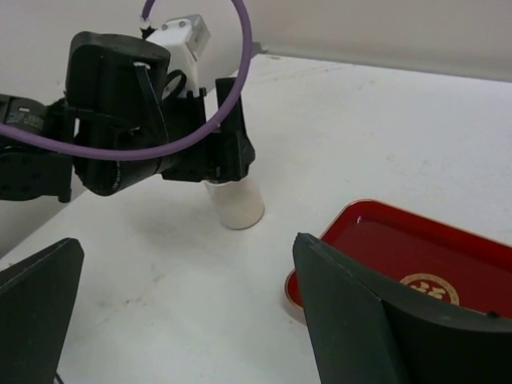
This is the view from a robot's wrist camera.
> Does aligning the hand with the red tray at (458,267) involve moving right?
Yes.
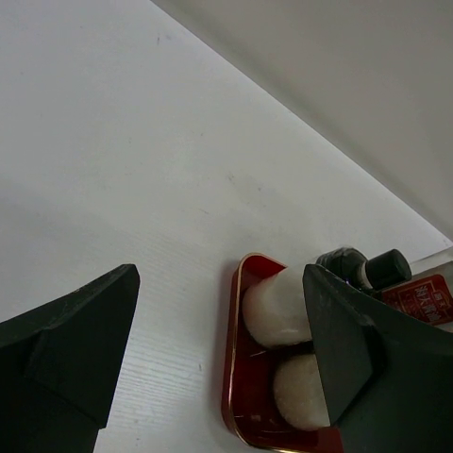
> Does aligning the hand with the red tray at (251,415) involve moving right?
Yes.
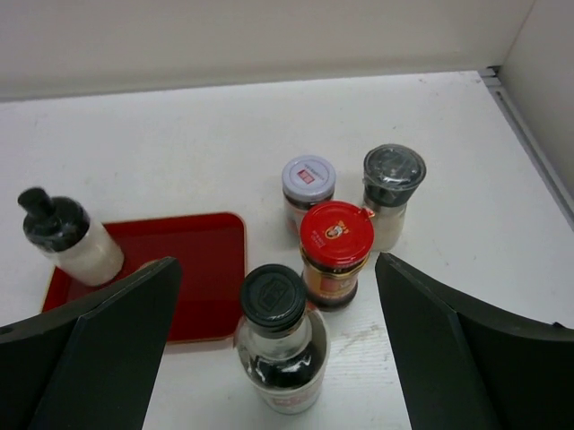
> Does aligning the hand with the red-lidded jar at (337,235) involve moving right?
Yes.
